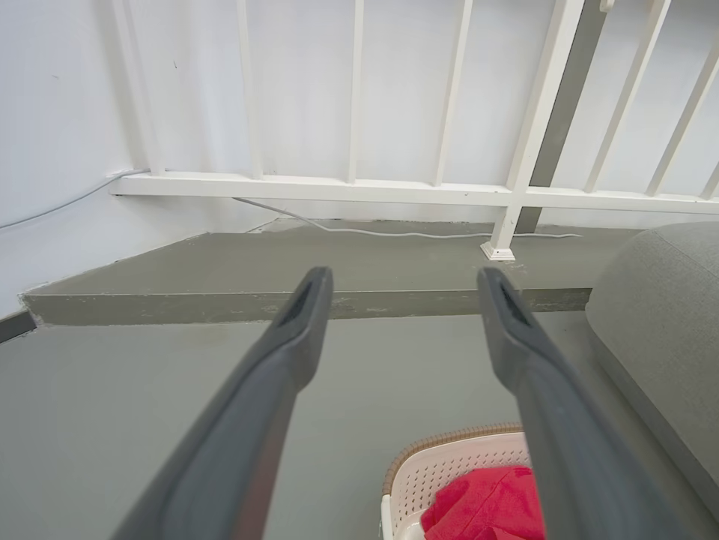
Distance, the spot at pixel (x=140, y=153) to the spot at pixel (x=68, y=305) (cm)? Straight line: 31.6 cm.
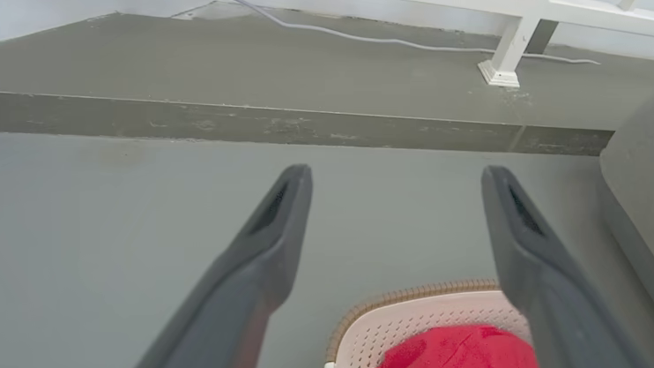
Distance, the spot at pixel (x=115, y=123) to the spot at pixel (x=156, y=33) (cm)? Straight line: 19.4 cm.
